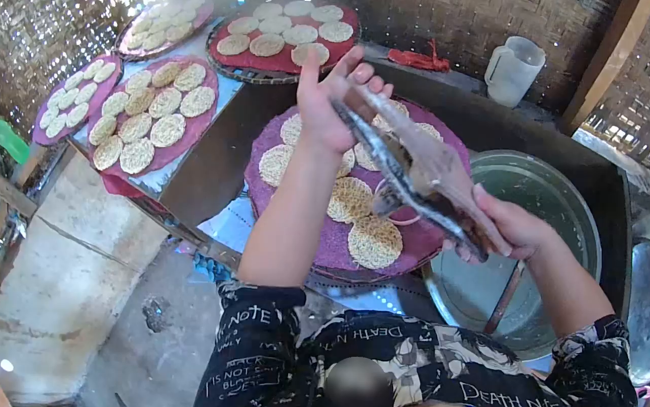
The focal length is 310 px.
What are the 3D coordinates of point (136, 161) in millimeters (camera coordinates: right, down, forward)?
(-370, -72, 524)

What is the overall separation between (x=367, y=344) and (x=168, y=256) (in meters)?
1.450

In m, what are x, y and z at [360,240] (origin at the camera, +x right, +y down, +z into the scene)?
(0.053, 0.056, 0.469)

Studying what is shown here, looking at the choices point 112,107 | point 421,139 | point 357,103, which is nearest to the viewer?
point 421,139

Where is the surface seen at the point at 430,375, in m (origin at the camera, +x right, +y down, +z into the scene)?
(0.101, 0.173, 0.262)

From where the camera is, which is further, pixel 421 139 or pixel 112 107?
pixel 112 107

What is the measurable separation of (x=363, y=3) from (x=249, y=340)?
33.22 inches

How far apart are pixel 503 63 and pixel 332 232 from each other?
22.79 inches

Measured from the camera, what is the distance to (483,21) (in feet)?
1.984

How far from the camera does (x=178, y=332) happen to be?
1.310 meters

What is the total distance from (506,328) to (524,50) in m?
0.673

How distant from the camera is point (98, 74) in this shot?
67.6cm

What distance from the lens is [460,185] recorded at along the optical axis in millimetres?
304

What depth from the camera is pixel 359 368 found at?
274 millimetres

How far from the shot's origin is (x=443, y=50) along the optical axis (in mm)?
750

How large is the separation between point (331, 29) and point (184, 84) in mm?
365

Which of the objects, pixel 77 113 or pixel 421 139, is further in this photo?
pixel 77 113

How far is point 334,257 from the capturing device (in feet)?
1.531

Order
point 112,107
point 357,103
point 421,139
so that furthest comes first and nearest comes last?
point 112,107 > point 357,103 > point 421,139

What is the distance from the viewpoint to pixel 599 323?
235mm

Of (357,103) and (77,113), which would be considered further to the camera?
(77,113)

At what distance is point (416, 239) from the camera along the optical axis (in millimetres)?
462

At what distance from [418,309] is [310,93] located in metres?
0.507
